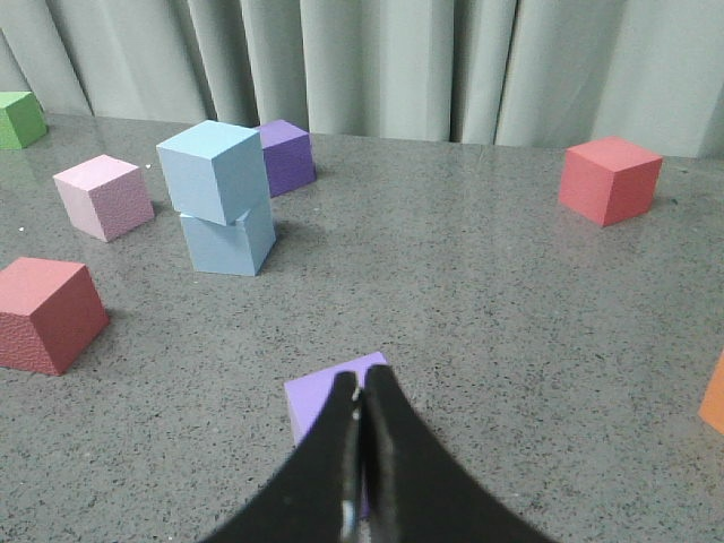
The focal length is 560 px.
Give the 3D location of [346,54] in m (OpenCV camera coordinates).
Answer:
(-0.015, -0.261, 0.718)

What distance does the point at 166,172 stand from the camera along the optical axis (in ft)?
1.518

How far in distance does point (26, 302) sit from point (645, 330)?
453 millimetres

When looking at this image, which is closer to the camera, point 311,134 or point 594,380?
point 594,380

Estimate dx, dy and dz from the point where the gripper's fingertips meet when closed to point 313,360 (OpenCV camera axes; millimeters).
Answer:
(-36, 44, 301)

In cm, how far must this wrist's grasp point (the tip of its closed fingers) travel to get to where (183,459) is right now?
27.8

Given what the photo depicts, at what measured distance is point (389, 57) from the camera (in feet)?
2.301

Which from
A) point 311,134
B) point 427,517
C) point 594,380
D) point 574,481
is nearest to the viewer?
point 427,517

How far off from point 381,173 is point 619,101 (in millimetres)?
301

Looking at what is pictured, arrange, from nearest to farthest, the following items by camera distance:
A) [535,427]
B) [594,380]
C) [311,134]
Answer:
[535,427], [594,380], [311,134]

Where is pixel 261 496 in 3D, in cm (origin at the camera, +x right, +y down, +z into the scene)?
(-1.2, 3.0, 7.1)

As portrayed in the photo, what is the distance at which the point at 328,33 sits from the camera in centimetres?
69.4

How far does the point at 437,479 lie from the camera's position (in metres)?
0.073

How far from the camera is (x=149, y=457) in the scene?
35.6cm

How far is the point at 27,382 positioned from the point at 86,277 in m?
0.086

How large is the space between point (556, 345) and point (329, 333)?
17.2 cm

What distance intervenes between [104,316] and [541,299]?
0.358 metres

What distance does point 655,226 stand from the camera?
21.23 inches

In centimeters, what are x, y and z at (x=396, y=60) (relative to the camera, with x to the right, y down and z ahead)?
(4.7, -24.7, 69.9)

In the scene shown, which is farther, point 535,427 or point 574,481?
point 535,427

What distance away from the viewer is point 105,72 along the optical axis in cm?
82.9

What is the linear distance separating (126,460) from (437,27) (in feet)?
1.804

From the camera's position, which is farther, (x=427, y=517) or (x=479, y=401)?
(x=479, y=401)

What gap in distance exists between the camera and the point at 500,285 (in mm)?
477

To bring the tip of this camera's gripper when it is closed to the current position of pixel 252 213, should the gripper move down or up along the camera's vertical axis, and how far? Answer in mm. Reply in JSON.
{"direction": "up", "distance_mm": 72}

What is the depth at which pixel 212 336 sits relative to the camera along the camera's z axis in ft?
1.457

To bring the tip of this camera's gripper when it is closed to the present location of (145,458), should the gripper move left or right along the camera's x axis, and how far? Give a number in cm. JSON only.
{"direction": "left", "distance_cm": 13.8}
